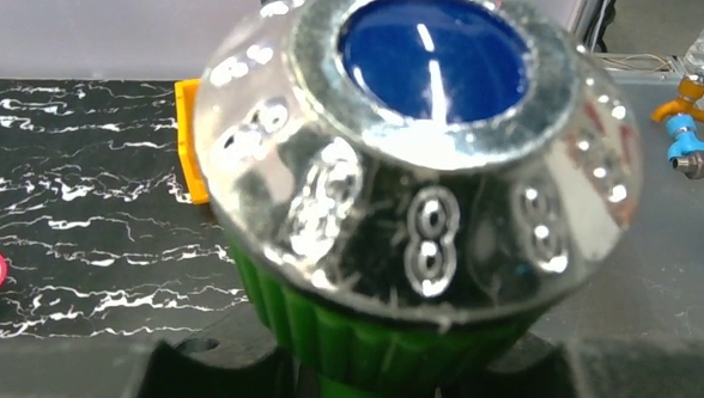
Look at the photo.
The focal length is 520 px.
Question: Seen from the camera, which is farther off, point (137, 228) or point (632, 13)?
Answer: point (632, 13)

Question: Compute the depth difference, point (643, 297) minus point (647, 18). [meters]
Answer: -1.735m

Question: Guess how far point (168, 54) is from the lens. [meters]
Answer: 0.857m

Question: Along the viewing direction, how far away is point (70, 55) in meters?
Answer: 0.864m

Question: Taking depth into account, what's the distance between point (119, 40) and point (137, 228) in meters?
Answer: 0.356m

